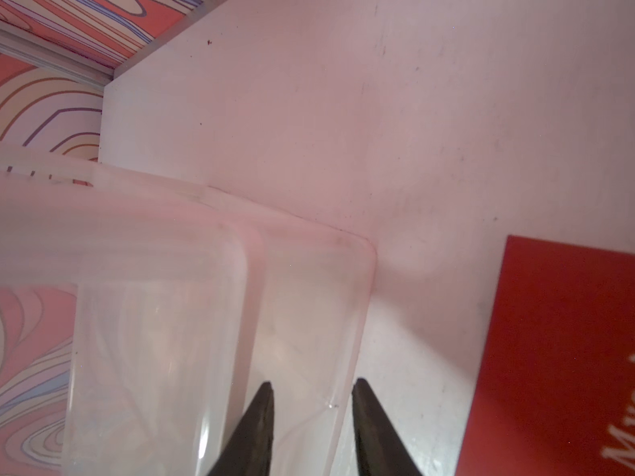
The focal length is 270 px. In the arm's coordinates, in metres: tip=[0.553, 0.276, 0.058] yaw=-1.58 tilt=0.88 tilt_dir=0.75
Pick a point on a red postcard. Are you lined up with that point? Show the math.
Red postcard: at (594, 397)
Where the gripper would land if it went straight down: (372, 366)
Gap right in the image ≈ 0.073 m
Gap up in the image ≈ 0.006 m (measured parallel to the ground, though from here the point appears below the landing spot)
Image right, in the arm's axes = (cos(yaw), sin(yaw)) = (cos(-1.58), sin(-1.58)) = (-0.009, -1.000)
Image up, in the arm's axes = (-sin(yaw), cos(yaw)) = (1.000, -0.009)
Move = gap right × image right + gap up × image up = 0.073 × (-0.009, -1.000) + 0.006 × (1.000, -0.009) = (0.005, -0.073) m
New position = tip + move = (0.553, 0.276) + (0.005, -0.073) = (0.558, 0.203) m
Distance to move = √(0.005² + (-0.073)²) = 0.073 m
Lined up (within 0.02 m)? 0.073 ≥ 0.02, so no
